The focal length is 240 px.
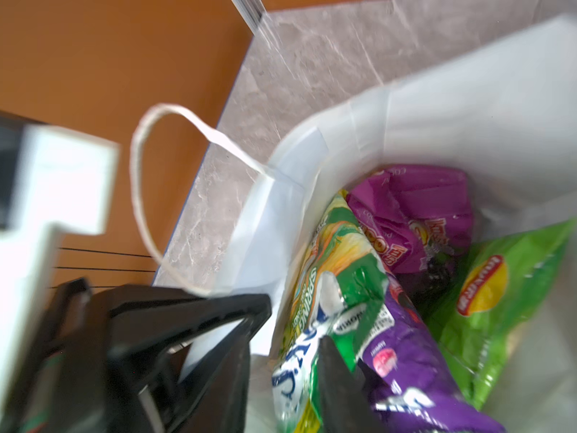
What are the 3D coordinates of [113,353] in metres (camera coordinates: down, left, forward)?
(0.047, 0.065, 0.089)

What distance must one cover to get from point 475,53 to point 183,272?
0.55 m

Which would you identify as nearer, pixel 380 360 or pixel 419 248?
pixel 380 360

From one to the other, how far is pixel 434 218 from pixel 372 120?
0.393 feet

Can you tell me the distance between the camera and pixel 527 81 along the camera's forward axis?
0.10 metres

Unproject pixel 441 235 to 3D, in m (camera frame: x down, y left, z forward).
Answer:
(0.015, -0.133, 0.216)

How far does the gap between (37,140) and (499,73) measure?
0.17 m

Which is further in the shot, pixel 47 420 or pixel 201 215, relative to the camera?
pixel 201 215

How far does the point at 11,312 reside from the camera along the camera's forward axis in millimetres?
69

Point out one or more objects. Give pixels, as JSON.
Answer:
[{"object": "white cord handle", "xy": [136, 185]}, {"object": "purple packet", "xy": [413, 360]}]

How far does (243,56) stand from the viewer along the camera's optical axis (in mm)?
617

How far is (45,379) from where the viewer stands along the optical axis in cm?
8.1

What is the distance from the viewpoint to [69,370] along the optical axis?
0.08 metres

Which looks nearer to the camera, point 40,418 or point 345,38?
point 40,418

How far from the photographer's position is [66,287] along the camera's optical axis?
0.427 ft

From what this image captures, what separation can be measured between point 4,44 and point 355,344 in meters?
0.54

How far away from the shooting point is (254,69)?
0.56 metres

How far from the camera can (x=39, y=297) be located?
0.253 feet
